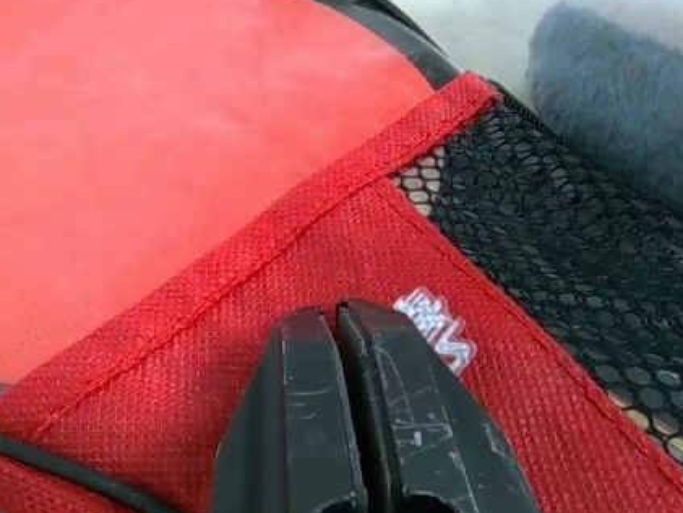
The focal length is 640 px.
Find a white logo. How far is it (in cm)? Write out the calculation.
Location: (427, 310)
Opposite edges: (410, 294), (471, 359)
Size in the image = √((471 - 410)² + (359 - 294)²) = 89 px
True size ≈ 1.5 cm
Distance from the camera = focal length × true size / size in the image = 640 × 1.5 / 89 = 10.8 cm
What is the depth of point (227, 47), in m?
0.160
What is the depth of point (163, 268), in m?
0.116
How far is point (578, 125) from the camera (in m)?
0.149
